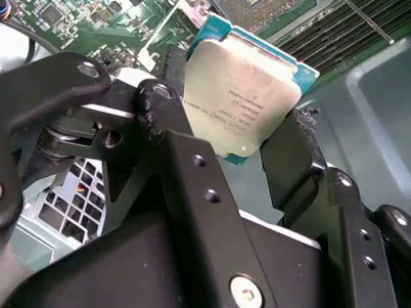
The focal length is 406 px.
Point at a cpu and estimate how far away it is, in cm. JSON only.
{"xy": [237, 97], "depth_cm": 14.6}
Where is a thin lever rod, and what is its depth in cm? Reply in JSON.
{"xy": [360, 8], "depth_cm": 27.0}
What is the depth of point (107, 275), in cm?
6.1
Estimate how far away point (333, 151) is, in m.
0.257
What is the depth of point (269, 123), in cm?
15.3
